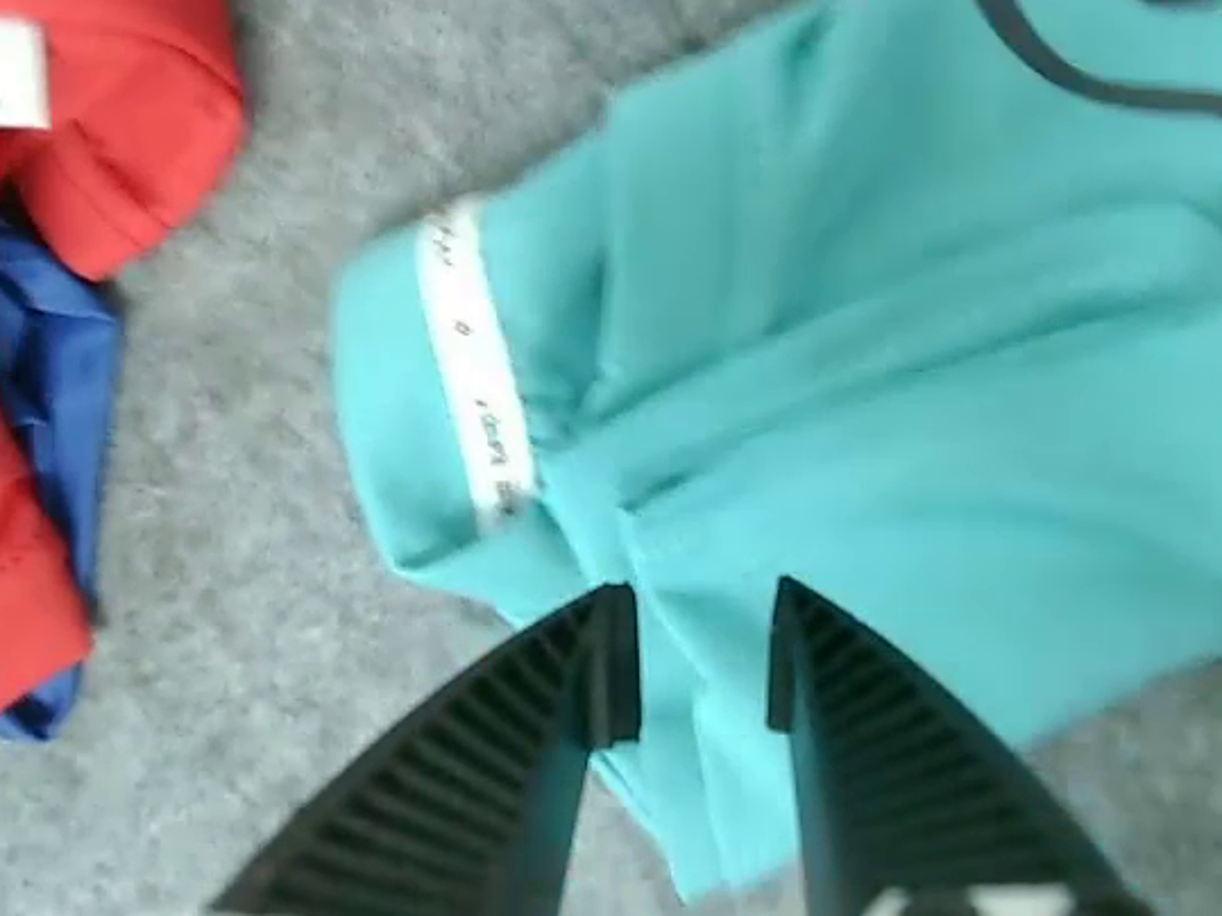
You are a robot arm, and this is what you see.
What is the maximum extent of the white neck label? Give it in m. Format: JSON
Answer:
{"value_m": 0.05}
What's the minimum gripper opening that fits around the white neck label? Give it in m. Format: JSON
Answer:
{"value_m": 0.01}
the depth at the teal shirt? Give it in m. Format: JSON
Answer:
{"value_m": 0.16}
